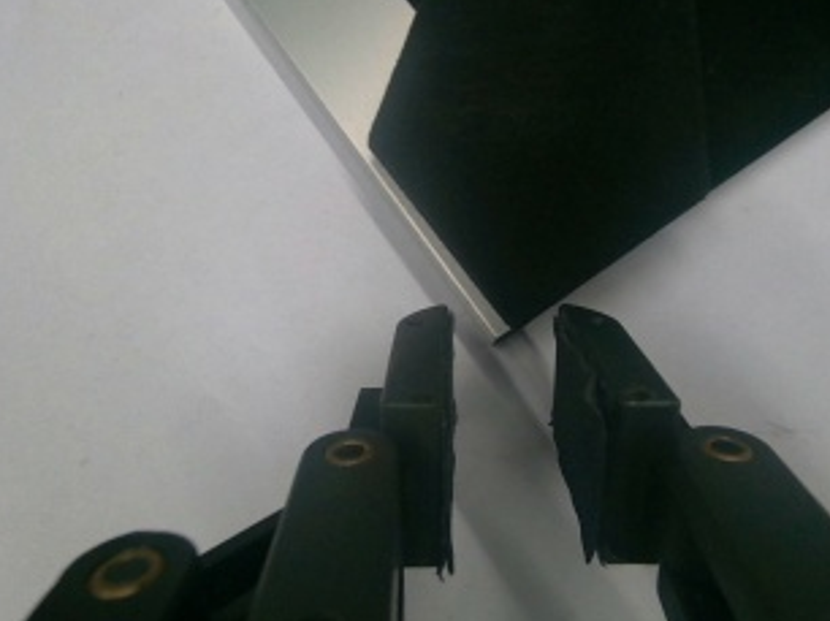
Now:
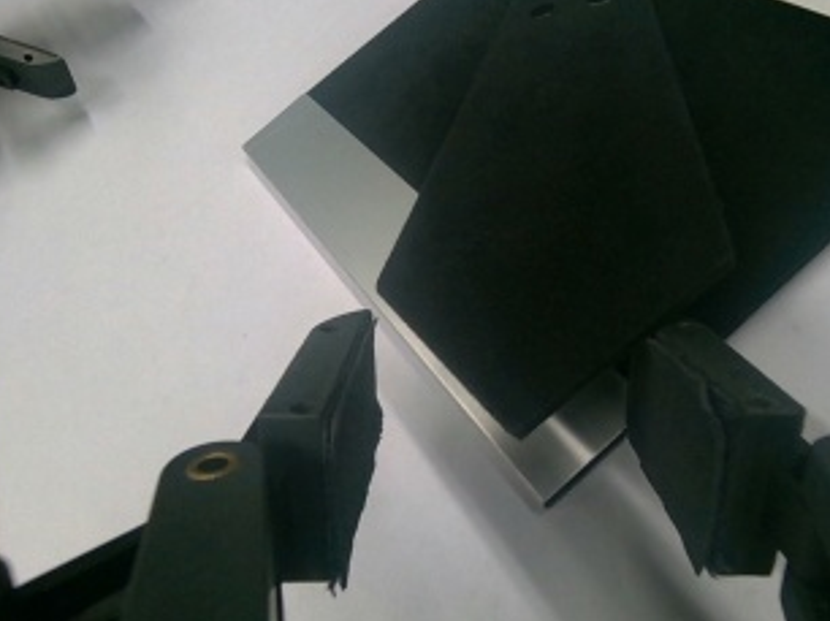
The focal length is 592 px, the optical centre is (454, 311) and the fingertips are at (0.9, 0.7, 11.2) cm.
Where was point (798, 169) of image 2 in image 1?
[784, 53]
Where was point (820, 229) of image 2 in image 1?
[789, 118]
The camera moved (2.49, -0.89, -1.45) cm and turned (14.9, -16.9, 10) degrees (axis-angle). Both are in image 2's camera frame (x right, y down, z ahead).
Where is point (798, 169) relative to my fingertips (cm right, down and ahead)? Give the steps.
Same point in image 1: (784, 53)
Lens distortion: small
Without the rotation = (784, 53) rotated by (-14.9, 16.9, -10) degrees = (966, 111)
Parallax in x = 966 - 798 = 168 px
Pixels from centre = 966 - 454 = 512 px
Depth = (focal length * move right - pixels from centre * move ahead) / parallax = (592 * 2.49 - 512 * (-1.45)) / 168 = (1474.08 - (-742.4)) / 168 = 2216.48 / 168 = 13.2 cm
Right of the camera = (x - centre x) * depth / focal length = (798 - 454) * 13.2 / 592 = 7.7 cm
Down from the camera = (y - centre y) * depth / focal length = (169 - 311) * 13.2 / 592 = -3.2 cm
Offset = (right, down, depth) - fingertips = (7.7, -3.2, 13.2) - (0.9, 0.7, 11.2) = (6.8, -3.9, 2.0) cm
Between the fingers? no
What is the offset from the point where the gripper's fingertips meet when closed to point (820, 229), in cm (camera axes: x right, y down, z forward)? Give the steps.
Same point in image 1: (789, 118)
Lens distortion: small
Without the rotation = (789, 118) rotated by (-14.9, 16.9, -10) degrees = (1000, 174)
Parallax in x = 1000 - 820 = 180 px
Pixels from centre = 1000 - 454 = 546 px
Depth = (focal length * move right - pixels from centre * move ahead) / parallax = (592 * 2.49 - 546 * (-1.45)) / 180 = (1474.08 - (-791.7)) / 180 = 2265.78 / 180 = 12.6 cm
Right of the camera = (x - centre x) * depth / focal length = (820 - 454) * 12.6 / 592 = 7.8 cm
Down from the camera = (y - centre y) * depth / focal length = (229 - 311) * 12.6 / 592 = -1.7 cm
Offset = (right, down, depth) - fingertips = (7.8, -1.7, 12.6) - (0.9, 0.7, 11.2) = (6.9, -2.4, 1.4) cm
Between the fingers? no
